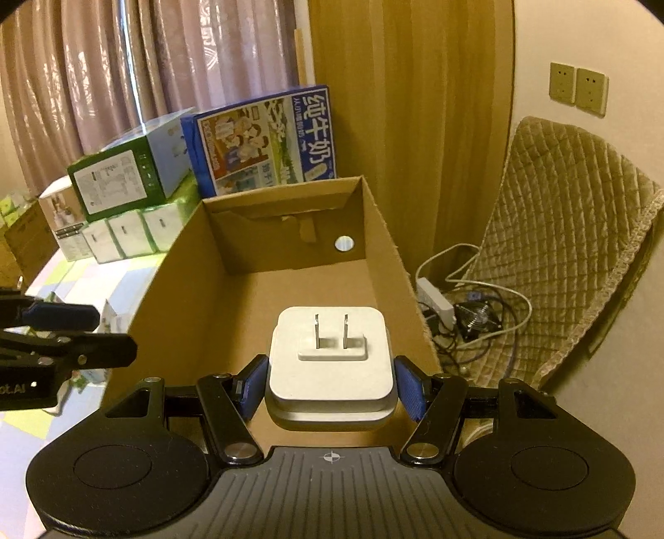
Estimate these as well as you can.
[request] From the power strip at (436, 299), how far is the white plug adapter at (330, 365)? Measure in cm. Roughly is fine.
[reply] 64 cm
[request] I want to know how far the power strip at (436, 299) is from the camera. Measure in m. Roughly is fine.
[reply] 0.71 m
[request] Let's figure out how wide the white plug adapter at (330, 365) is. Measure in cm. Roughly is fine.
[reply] 5 cm
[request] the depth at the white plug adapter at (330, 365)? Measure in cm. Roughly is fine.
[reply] 12 cm
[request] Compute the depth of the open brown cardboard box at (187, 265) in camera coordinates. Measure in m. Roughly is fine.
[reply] 0.32 m
